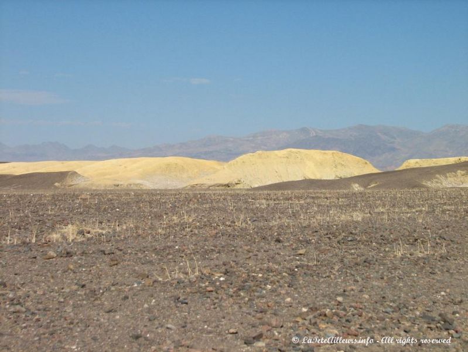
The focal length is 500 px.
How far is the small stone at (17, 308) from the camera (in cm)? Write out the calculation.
Endpoints: (8, 307), (25, 309)
Real size ≈ 26.9 cm
Apparent size = √((25 - 8)² + (309 - 307)²) = 17 px
Distance = focal length × real size / apparent size = 500 × 26.9 / 17 = 791.2 cm
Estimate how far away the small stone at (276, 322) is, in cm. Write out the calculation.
Endpoints: (269, 322), (283, 322)
Real size ≈ 20.2 cm
Apparent size = 283 - 269 = 14 px
Distance = focal length × real size / apparent size = 500 × 20.2 / 14 = 721.4 cm
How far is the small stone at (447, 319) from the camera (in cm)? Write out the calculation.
Endpoints: (439, 314), (453, 324)
Real size ≈ 27.1 cm
Apparent size = √((453 - 439)² + (324 - 314)²) = 17 px
Distance = focal length × real size / apparent size = 500 × 27.1 / 17 = 797.1 cm
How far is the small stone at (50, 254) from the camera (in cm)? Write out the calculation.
Endpoints: (42, 257), (57, 254)
Real size ≈ 34.5 cm
Apparent size = √((57 - 42)² + (257 - 254)²) = 15 px
Distance = focal length × real size / apparent size = 500 × 34.5 / 15 = 1150.0 cm
